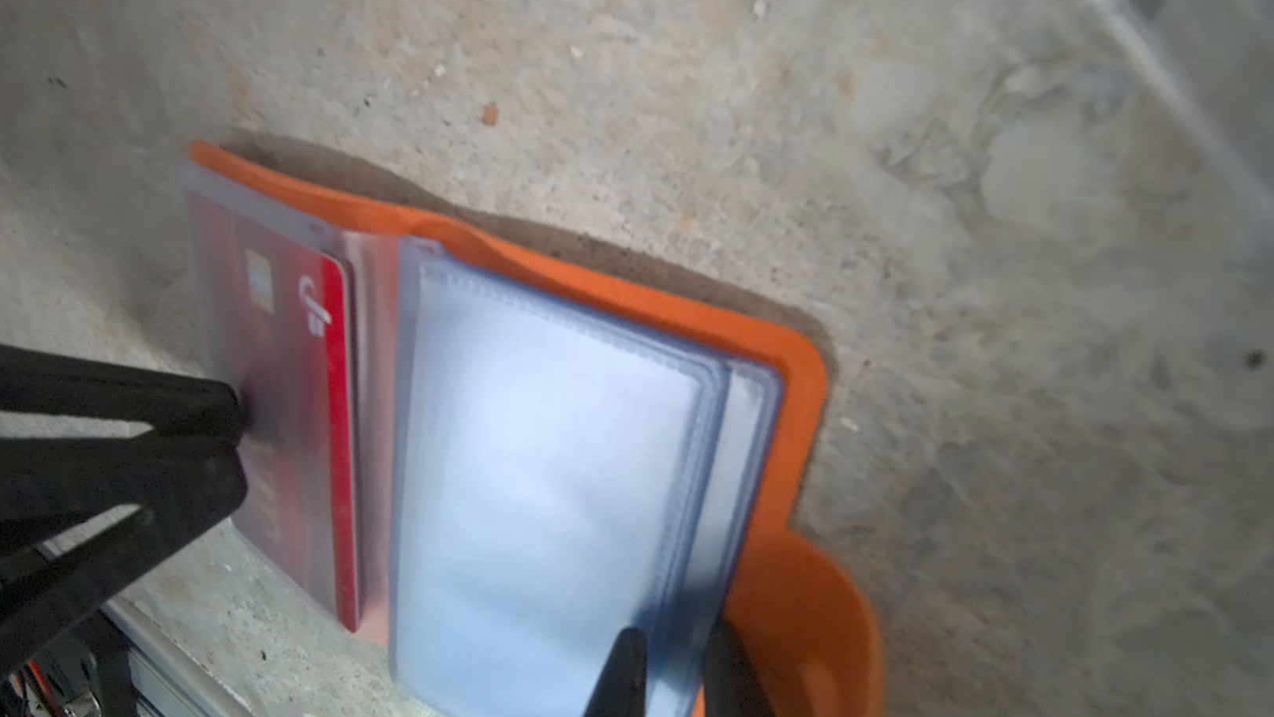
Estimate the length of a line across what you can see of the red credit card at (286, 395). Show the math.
Real size ≈ 8.3 cm
Edges: (268, 227), (307, 591)
Apparent size = √((307 - 268)² + (591 - 227)²) = 366 px
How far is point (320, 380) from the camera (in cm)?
10.5
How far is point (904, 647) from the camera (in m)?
0.083
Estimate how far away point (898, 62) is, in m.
0.064
